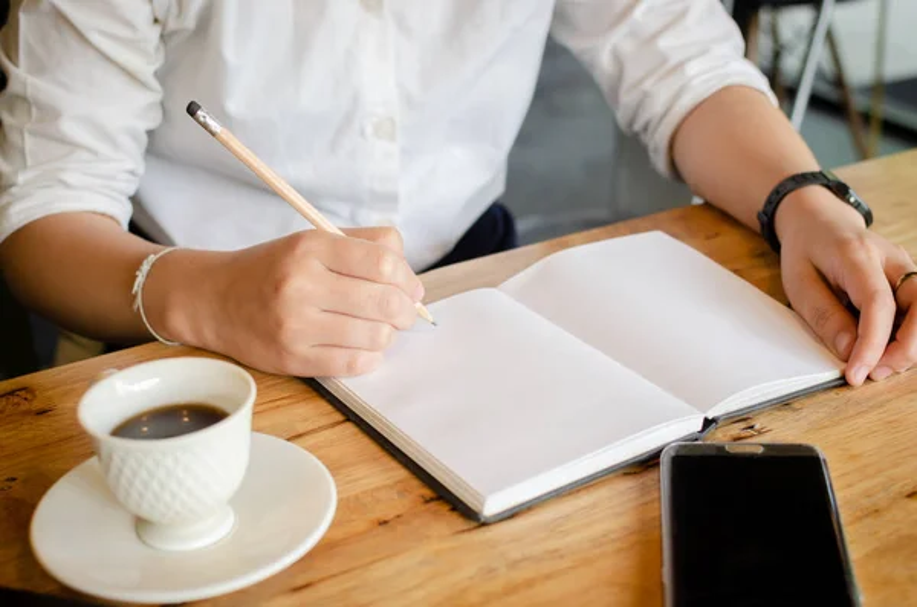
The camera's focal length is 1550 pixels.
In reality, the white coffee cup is 81 mm wide.
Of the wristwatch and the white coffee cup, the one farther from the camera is the wristwatch.
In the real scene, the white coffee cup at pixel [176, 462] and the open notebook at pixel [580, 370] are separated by 226 mm, point to point.
